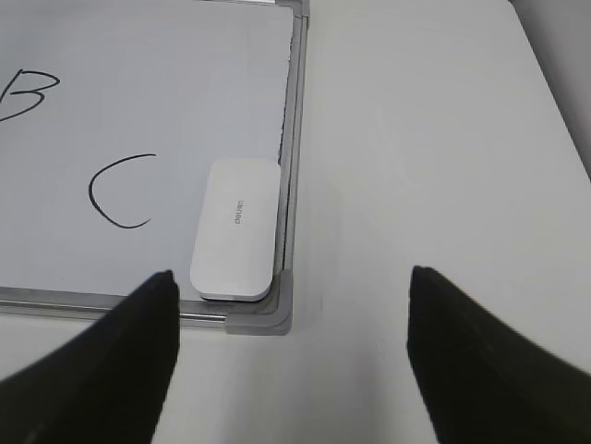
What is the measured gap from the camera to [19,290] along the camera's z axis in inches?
13.66

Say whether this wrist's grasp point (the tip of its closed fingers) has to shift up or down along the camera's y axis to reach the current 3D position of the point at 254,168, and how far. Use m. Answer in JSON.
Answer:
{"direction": "up", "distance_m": 0.057}

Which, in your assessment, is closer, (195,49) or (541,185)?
(541,185)

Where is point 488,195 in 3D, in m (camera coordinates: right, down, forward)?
(0.181, -0.009, 0.431)

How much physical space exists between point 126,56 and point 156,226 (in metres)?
0.24

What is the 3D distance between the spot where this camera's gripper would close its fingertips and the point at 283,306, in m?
0.23

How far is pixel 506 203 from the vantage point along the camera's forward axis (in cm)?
42.6

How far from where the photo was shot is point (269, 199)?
38.3 centimetres

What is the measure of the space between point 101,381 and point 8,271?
1.126 ft

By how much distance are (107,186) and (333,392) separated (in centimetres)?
26.1

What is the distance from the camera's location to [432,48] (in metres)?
0.56

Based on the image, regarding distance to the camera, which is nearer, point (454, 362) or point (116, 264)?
point (454, 362)

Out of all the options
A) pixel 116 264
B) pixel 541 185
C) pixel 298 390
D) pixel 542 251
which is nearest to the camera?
pixel 298 390

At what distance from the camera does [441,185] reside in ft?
1.43

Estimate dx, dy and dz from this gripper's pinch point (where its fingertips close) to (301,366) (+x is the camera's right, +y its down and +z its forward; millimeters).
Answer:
(4, 92, 208)

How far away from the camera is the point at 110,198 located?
1.317 ft

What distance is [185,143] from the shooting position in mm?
443

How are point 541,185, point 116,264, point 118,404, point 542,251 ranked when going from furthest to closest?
point 541,185
point 542,251
point 116,264
point 118,404

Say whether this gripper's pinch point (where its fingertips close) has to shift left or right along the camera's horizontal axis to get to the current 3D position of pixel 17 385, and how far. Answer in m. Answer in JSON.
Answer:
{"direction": "left", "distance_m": 0.042}

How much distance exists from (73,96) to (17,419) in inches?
18.89

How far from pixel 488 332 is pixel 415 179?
36.3 cm

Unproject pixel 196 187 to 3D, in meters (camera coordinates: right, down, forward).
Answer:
(-0.092, -0.016, 0.412)

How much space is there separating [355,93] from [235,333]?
0.30 metres

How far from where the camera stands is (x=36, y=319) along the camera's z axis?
1.120 feet

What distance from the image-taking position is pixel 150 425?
10.0 centimetres

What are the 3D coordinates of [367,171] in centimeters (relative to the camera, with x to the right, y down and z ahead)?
(6.9, -3.3, 44.2)
